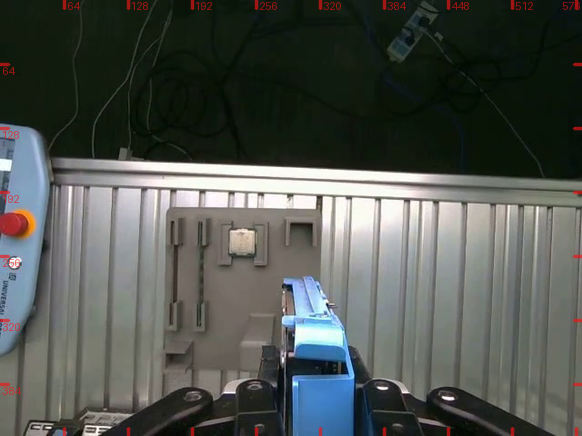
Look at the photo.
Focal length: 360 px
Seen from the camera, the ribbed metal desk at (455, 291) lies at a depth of 49.2cm.
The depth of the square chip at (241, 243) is 46.9cm.
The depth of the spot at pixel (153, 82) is 133.6cm.
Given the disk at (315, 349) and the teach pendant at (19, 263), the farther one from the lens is the teach pendant.
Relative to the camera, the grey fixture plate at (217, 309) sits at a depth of 48.0cm.
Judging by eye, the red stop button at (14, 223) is 43.4cm from the camera.
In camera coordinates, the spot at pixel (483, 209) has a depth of 49.3cm.
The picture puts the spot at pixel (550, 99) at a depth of 133.7cm.
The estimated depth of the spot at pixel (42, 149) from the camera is 46.0cm.
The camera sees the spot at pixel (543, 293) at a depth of 49.3cm.
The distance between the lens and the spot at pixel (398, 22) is 131.7cm.
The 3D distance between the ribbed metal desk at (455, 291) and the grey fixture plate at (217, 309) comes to 32.4cm.
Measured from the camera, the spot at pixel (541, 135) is 133.9cm away.
